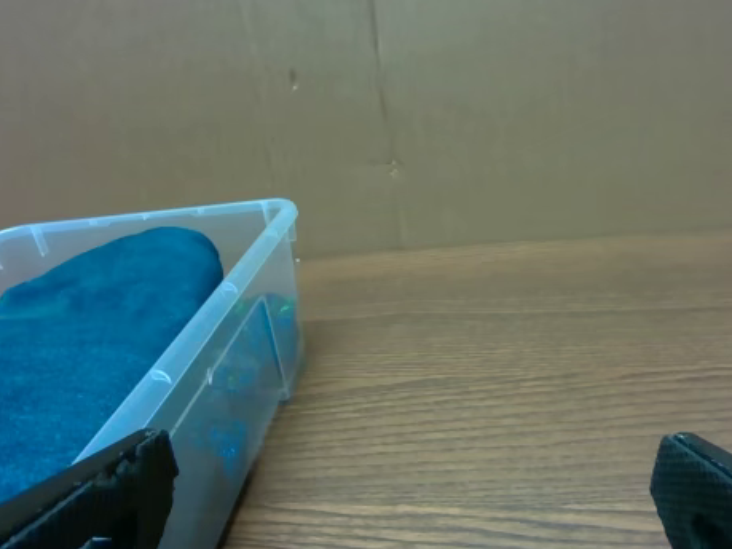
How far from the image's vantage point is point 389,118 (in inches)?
23.11

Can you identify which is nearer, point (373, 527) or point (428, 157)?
point (373, 527)

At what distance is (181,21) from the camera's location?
58.6cm

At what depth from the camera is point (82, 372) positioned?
0.273 metres

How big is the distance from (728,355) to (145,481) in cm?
42.1

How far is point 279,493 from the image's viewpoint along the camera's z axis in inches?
13.23

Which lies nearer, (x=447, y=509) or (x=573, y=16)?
(x=447, y=509)

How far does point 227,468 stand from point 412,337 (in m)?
0.208

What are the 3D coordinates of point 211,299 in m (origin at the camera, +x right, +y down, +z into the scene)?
(-0.083, 0.013, 0.288)

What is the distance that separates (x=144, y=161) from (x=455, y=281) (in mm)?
414

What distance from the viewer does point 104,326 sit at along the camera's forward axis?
0.321 m

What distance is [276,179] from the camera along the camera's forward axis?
2.110 feet

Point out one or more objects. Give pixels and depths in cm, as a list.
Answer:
- blue jeans (51,329): 33.6 cm
- brown cardboard wall (547,94): 54.4 cm

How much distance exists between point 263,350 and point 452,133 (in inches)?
13.58

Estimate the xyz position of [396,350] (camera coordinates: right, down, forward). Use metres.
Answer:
(0.028, 0.066, 0.456)

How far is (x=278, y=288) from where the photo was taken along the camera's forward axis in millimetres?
398

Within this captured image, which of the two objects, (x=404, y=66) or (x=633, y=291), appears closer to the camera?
(x=633, y=291)

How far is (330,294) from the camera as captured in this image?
0.572 m
